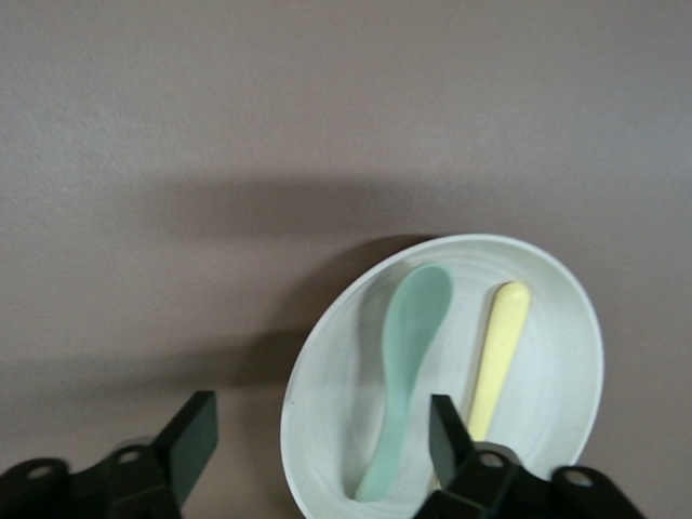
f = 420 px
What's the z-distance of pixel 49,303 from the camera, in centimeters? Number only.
18.8

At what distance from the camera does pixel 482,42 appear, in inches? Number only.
8.9

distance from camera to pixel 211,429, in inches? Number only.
5.9

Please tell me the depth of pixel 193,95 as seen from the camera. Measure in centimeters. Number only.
19.0

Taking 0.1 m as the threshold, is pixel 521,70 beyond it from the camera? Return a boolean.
true

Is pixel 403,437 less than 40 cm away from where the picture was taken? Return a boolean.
true

